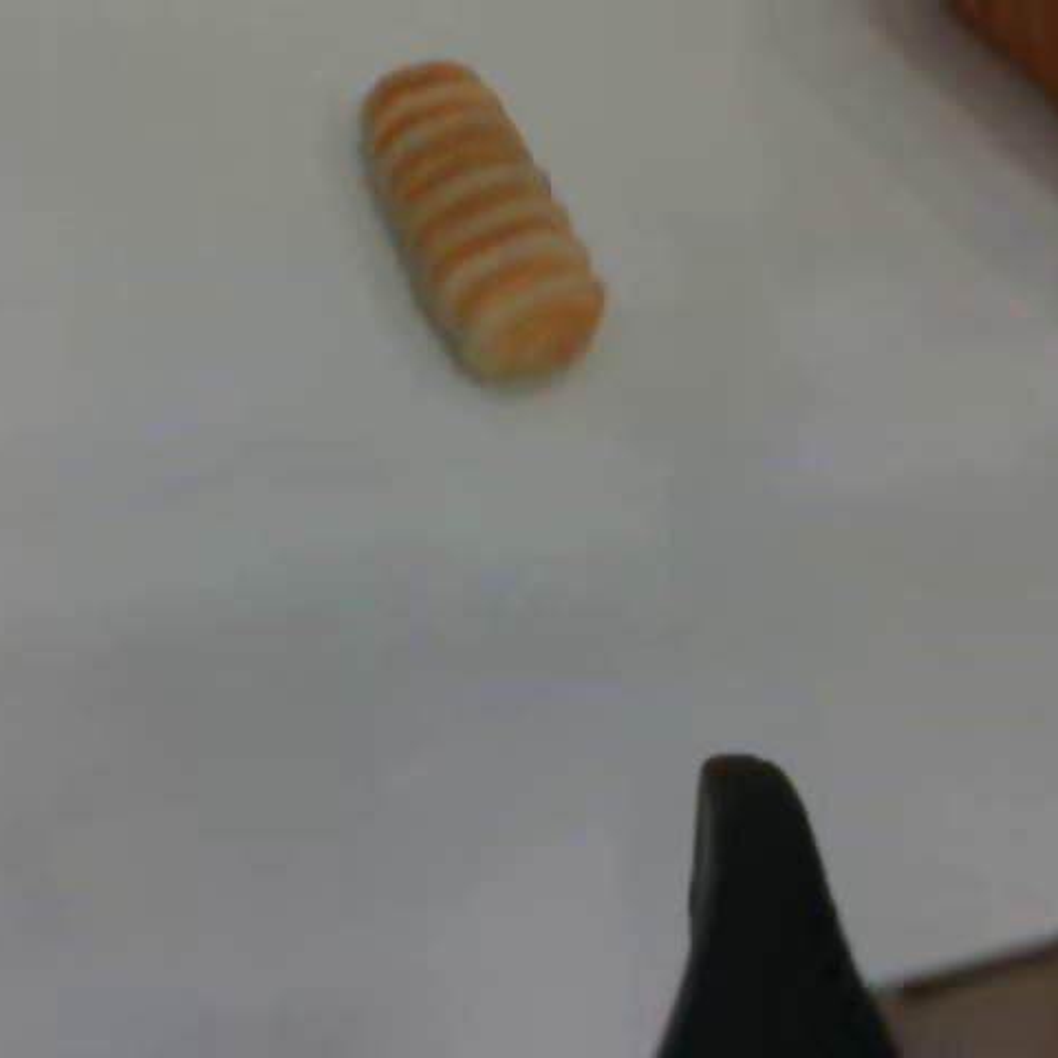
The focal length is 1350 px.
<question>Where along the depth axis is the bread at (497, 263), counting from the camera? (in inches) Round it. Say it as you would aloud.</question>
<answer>Twenty inches.</answer>
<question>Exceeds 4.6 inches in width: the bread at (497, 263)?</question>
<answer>Nope.</answer>
